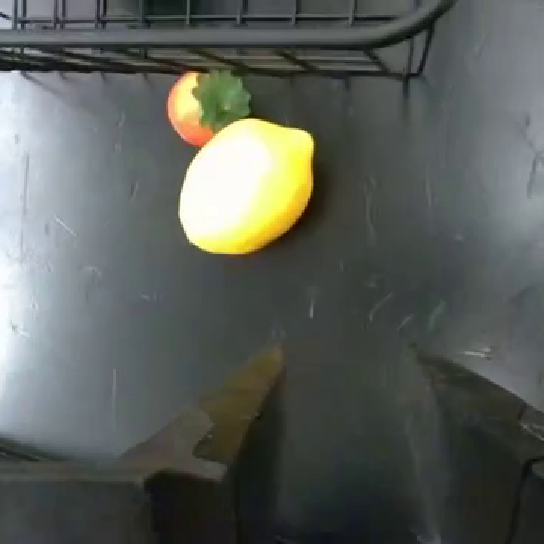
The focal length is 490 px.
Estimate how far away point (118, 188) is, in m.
0.27
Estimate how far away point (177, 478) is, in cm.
4.0
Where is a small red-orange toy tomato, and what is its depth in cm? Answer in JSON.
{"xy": [207, 106], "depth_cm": 21.9}
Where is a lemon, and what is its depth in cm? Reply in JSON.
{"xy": [247, 189], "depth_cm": 20.1}
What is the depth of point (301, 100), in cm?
23.7
